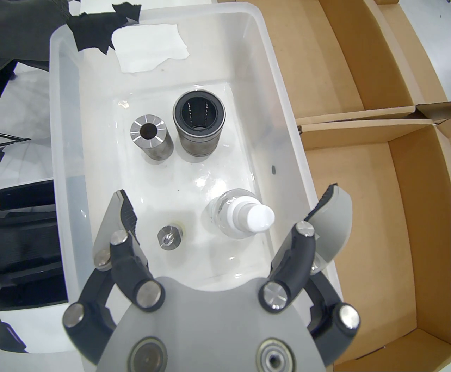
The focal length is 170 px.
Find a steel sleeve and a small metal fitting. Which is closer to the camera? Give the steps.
Steel sleeve: pixel (151, 136), depth ≈ 18.5 cm
Small metal fitting: pixel (171, 237), depth ≈ 16.3 cm
Compare the depths: 16.3 < 18.5
Closer: small metal fitting
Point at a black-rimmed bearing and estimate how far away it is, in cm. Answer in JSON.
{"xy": [198, 121], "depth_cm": 21.1}
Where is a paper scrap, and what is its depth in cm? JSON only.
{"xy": [149, 47], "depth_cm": 17.1}
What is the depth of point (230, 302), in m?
0.06
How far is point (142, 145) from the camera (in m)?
0.17
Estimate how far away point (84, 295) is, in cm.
7.1
